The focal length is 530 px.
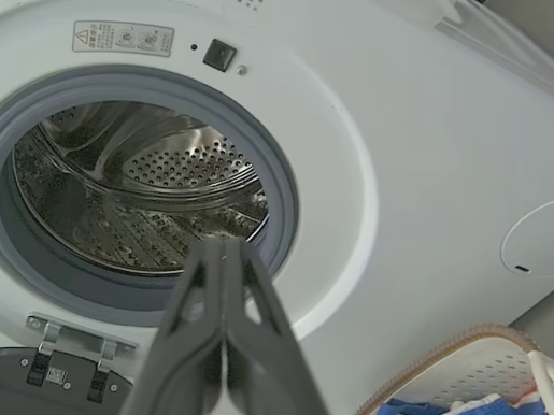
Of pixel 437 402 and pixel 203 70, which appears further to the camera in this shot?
pixel 437 402

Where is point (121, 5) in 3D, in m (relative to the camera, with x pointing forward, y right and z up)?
(0.403, -0.121, 0.155)

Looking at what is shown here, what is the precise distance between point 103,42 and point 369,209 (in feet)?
0.954

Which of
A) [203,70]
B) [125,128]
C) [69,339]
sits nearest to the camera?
[203,70]

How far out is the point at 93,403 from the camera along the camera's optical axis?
59.9cm

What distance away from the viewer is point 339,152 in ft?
1.651

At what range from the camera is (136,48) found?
0.429 metres

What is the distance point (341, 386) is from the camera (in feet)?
2.324

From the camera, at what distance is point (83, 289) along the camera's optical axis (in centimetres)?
62.7

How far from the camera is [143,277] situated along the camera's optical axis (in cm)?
69.8

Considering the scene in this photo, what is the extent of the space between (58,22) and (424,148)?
12.80 inches

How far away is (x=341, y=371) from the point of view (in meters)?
0.690

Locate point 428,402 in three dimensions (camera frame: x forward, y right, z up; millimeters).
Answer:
(605, 167, -218)

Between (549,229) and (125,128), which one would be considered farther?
(125,128)

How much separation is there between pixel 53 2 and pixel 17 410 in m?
0.430

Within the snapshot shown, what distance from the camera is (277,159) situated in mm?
505

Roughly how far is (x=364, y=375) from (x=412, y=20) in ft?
1.496

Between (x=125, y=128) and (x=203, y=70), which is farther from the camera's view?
(x=125, y=128)

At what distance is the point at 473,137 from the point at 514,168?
57 mm

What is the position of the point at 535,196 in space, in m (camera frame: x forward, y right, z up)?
(0.534, 0.243, 0.010)

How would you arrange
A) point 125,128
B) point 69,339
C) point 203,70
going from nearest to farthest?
1. point 203,70
2. point 69,339
3. point 125,128

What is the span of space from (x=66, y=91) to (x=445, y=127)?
327mm

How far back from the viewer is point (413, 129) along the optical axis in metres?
0.474
